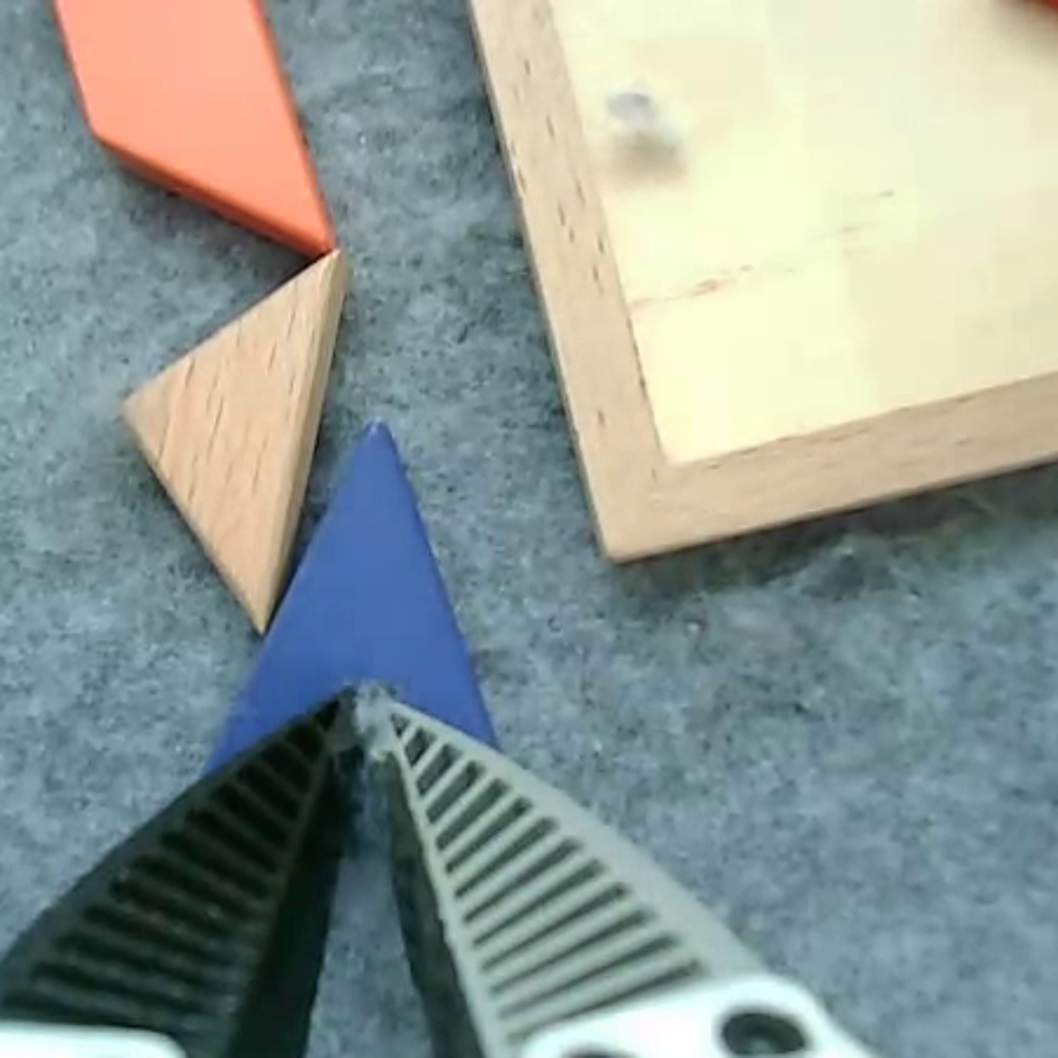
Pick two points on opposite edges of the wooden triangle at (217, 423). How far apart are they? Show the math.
Real size ≈ 2.5 cm
Edge pixels: (123, 403), (316, 444)
Size in the image = √((316 - 123)² + (444 - 403)²) = 197 px
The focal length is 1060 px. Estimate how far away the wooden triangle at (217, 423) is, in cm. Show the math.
Depth = focal length × real size / size in the image = 1060 × 2.5 / 197 = 13.5 cm
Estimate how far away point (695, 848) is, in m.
0.130
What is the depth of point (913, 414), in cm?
12.7
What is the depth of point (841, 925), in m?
0.127
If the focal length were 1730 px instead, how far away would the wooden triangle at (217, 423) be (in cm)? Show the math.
Depth = focal length × real size / size in the image = 1730 × 2.5 / 197 = 22.0 cm
